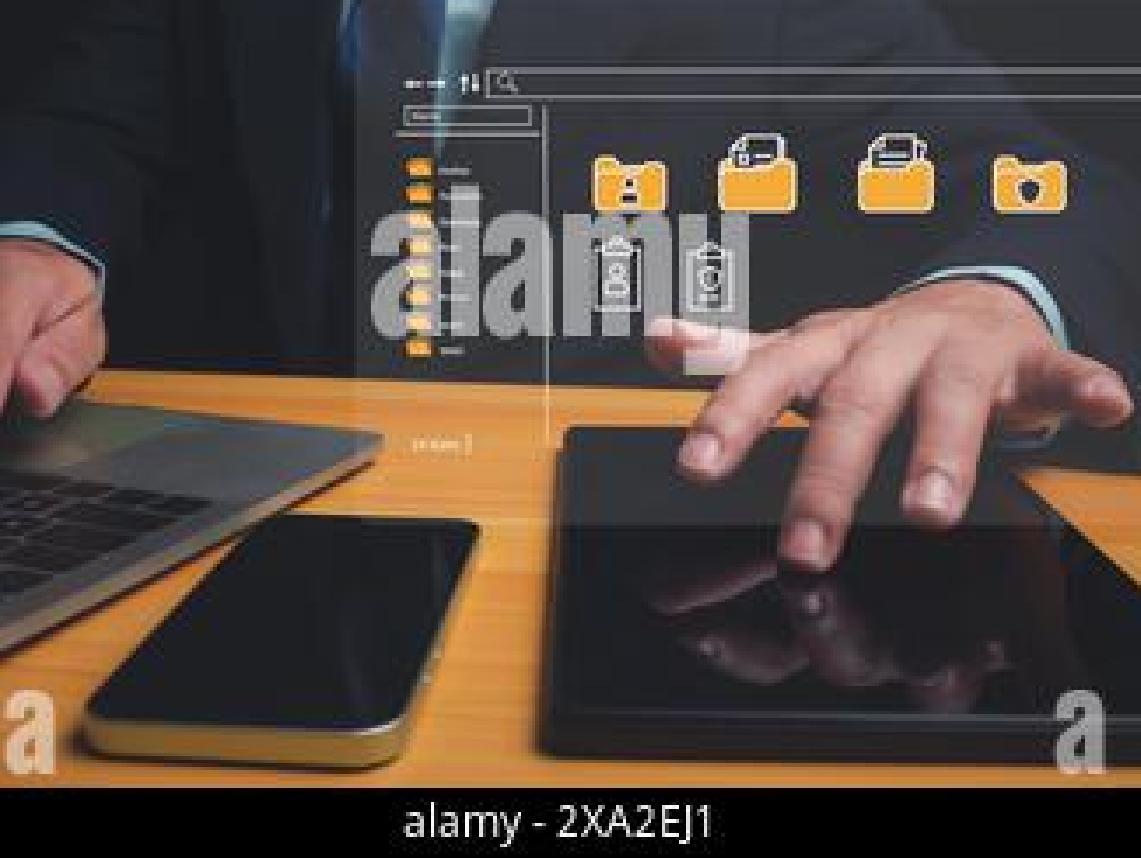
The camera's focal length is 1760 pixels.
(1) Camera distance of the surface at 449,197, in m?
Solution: 0.707 m from the camera.
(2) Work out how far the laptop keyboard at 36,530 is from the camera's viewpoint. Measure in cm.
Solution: I'd say 52.0 cm.
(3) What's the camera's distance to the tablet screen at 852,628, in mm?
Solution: Its depth is about 460 mm.
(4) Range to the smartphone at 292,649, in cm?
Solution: It's about 44.3 cm away.
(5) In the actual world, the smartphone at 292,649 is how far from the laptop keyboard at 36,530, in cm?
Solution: Around 11.8 cm, point to point.
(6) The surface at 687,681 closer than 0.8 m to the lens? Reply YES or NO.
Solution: YES
